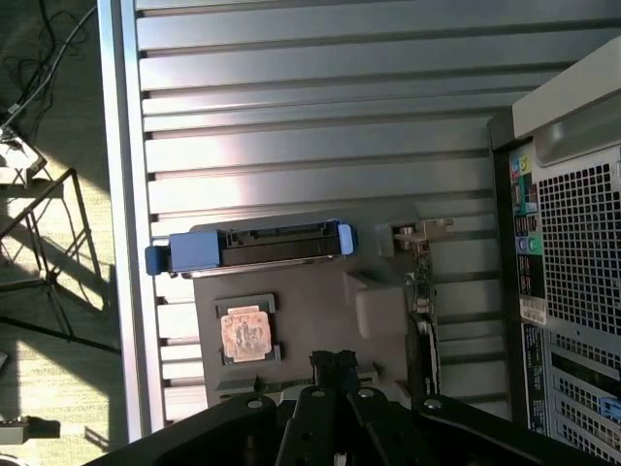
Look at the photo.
| real distance the holder @ x=321, y=300 to pixel x=410, y=28 | 277 mm |
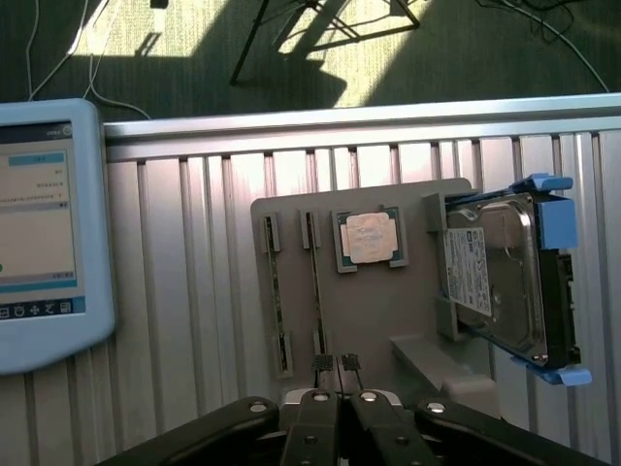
| real distance the tablet screen @ x=39, y=234 to pixel x=282, y=67 | 1031 mm |
